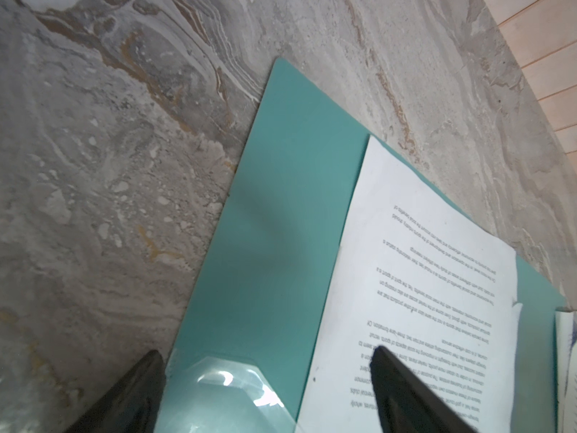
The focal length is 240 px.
How far back from the lens is point [536, 125], in cm?
Answer: 37.2 cm
For this image, determine the depth of point [362, 207]. In cm, please.
Answer: 16.4 cm
Need the closer of point [110, 294] and point [407, 356] to the camera.
Answer: point [110, 294]
